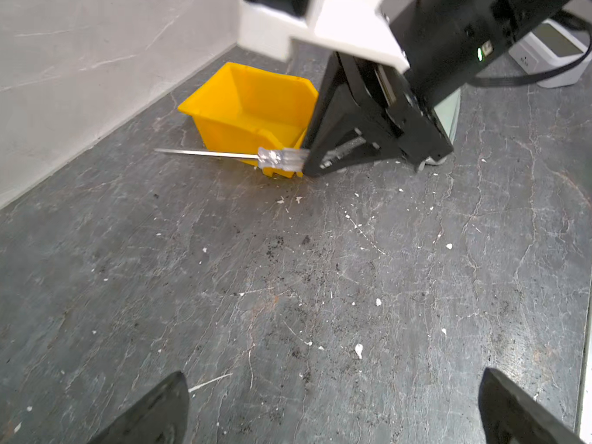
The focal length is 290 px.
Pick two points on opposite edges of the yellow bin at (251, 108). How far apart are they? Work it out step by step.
Physical size ~ 12.0 cm
Edge pixels: (236, 152), (255, 68)
Size in pixels = sqrt((255 - 236)**2 + (152 - 68)**2) = 86 px
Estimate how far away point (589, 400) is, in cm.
27.1
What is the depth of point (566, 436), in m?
0.066
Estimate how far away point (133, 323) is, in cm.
31.9
